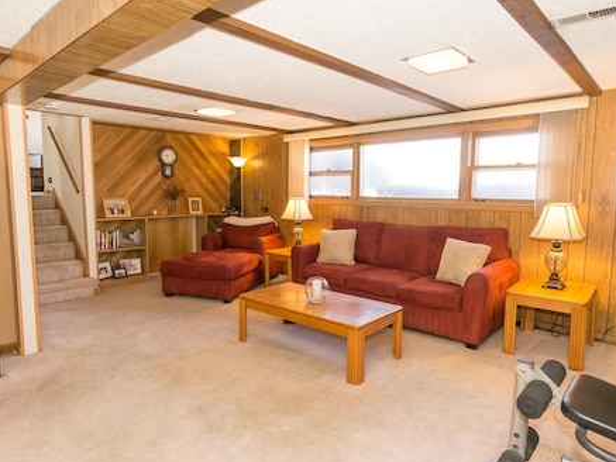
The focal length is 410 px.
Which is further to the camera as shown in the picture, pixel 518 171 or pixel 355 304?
pixel 518 171

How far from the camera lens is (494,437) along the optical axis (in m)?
2.19

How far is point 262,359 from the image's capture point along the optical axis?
3207mm

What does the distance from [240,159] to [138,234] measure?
75.0 inches

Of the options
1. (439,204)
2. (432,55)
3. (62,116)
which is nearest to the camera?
(432,55)

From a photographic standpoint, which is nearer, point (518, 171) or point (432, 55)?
point (432, 55)

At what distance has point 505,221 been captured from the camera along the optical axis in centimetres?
412

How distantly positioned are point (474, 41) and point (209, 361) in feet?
9.27

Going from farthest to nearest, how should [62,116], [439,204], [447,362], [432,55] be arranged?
[62,116] > [439,204] > [447,362] > [432,55]

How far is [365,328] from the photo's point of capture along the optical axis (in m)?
2.85

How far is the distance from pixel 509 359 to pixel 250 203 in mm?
4589

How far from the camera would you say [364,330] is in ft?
9.29

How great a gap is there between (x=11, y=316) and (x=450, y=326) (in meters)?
3.61

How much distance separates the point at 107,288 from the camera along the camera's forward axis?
549 centimetres

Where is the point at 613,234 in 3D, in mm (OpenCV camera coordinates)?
(2619, 31, 3490)

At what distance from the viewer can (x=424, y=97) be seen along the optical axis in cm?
373

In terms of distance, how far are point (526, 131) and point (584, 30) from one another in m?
1.93

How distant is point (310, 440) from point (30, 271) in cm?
267

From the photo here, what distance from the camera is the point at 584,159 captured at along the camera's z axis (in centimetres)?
359

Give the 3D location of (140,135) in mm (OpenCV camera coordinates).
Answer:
(-2397, -1363, 5964)

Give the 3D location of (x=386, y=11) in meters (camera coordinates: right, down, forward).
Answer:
(0.39, -1.07, 2.02)

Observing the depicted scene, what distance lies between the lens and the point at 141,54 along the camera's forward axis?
2.66 metres

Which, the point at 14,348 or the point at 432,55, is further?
the point at 14,348
